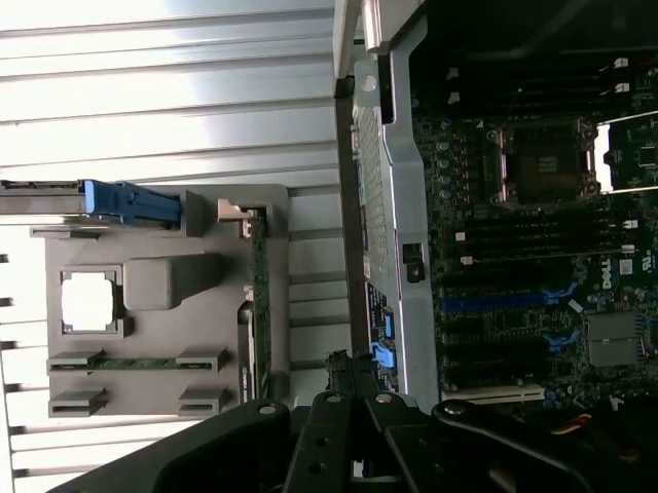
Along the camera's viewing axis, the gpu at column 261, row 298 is 31.0 cm out.
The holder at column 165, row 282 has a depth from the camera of 22.4 cm.
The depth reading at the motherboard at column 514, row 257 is 34.9 cm.
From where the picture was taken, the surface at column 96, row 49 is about 36.5 cm away.
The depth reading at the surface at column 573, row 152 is 34.8 cm.
